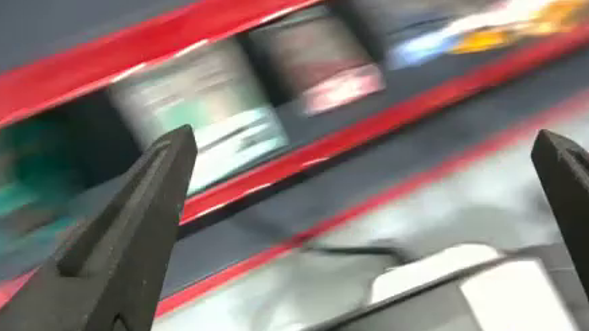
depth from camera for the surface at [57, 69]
38.3 cm.
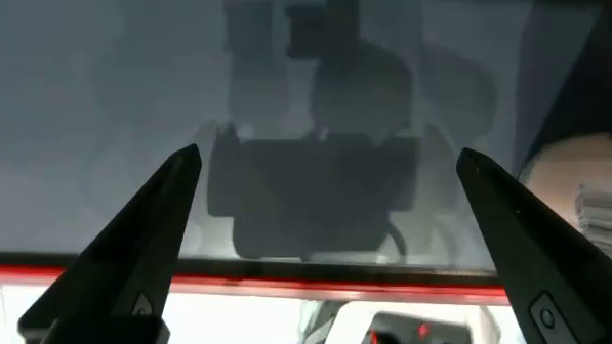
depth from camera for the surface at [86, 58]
15.1 cm.
